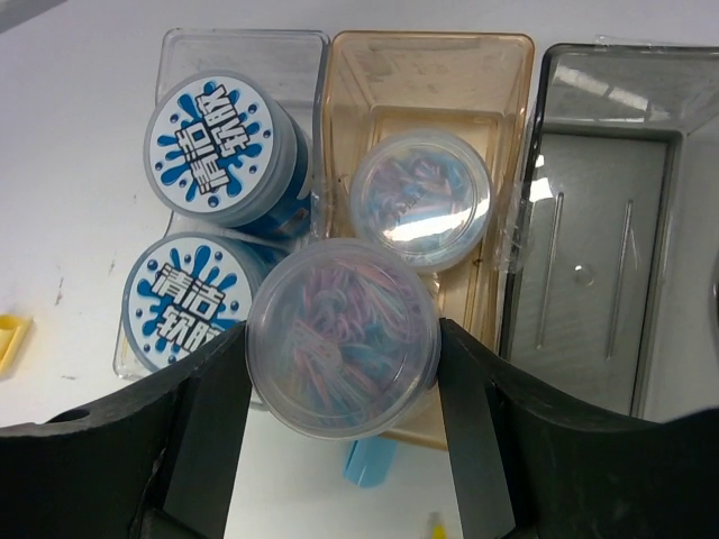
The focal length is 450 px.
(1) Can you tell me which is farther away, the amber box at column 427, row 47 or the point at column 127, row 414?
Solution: The amber box at column 427, row 47 lies farther out.
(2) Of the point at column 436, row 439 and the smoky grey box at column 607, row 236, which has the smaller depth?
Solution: Should be the point at column 436, row 439.
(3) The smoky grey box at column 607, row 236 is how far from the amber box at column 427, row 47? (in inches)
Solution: Just about 4.9 in.
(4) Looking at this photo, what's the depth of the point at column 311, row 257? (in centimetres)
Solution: Looks like 13.6 cm.
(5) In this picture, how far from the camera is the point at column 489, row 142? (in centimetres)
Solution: Depth: 23.0 cm.
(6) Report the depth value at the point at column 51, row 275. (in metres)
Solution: Roughly 0.285 m.
